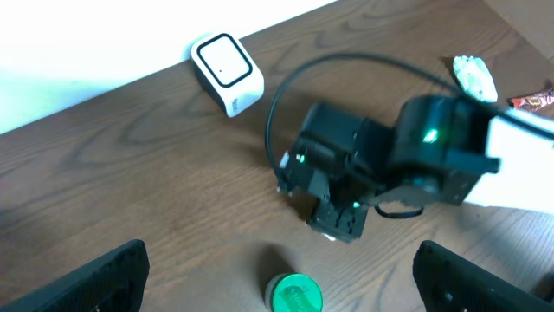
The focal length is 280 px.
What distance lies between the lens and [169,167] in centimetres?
47.4

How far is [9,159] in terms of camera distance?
1.434 feet

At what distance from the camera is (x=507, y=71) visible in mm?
706

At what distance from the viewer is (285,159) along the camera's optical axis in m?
0.39

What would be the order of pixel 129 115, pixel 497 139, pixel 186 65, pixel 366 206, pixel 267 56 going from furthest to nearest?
pixel 267 56 → pixel 186 65 → pixel 129 115 → pixel 366 206 → pixel 497 139

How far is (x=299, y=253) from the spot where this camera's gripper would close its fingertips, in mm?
385

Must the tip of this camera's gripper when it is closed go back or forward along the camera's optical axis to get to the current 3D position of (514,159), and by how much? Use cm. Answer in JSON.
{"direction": "forward", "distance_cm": 10.1}

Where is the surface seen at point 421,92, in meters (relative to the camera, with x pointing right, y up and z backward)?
(0.319, 0.144, -0.630)

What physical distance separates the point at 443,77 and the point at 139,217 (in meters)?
0.70

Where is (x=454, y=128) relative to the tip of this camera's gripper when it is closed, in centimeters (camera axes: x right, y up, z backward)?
(13.4, 5.5, -11.7)

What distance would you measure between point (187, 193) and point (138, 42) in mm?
262

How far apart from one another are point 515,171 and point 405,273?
34.1 centimetres

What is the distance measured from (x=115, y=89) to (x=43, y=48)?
133mm

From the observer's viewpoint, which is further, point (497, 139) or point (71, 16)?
point (71, 16)

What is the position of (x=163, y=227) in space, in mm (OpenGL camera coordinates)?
(-181, -111, -438)

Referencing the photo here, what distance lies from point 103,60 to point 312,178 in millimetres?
386

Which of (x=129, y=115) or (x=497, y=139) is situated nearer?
(x=497, y=139)

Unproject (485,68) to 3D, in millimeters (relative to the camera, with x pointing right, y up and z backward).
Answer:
(495, 212, -669)

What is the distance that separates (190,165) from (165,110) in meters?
0.12

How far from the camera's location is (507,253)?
20.48 inches

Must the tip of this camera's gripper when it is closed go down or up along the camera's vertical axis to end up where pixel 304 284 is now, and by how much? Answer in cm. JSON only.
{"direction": "down", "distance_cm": 13.2}

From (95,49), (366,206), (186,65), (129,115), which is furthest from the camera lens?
(186,65)

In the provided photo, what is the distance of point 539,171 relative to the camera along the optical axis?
7.53 inches

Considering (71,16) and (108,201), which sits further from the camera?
(108,201)

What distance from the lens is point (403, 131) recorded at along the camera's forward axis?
0.23m

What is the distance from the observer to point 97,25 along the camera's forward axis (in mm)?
399

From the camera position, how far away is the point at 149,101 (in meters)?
0.51
